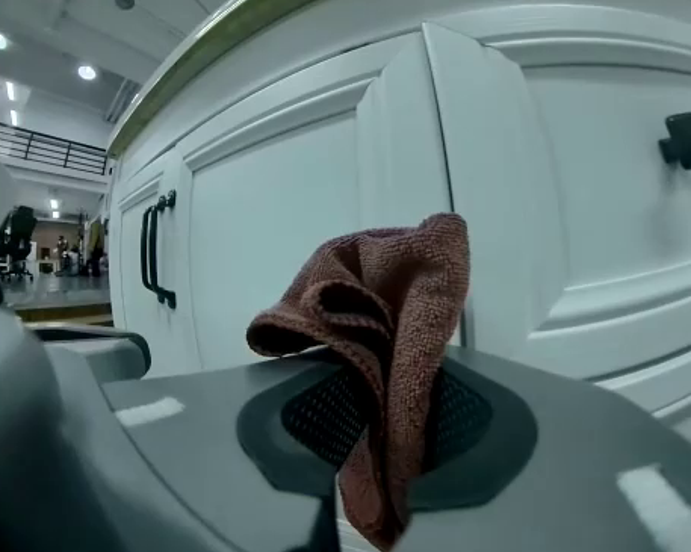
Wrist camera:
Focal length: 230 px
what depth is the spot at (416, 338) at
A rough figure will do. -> around 3 in
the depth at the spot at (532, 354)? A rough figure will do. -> around 3 in
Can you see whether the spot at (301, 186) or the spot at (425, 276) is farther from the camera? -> the spot at (301, 186)
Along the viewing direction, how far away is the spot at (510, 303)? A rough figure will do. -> around 4 in
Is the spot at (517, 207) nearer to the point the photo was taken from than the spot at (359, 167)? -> yes
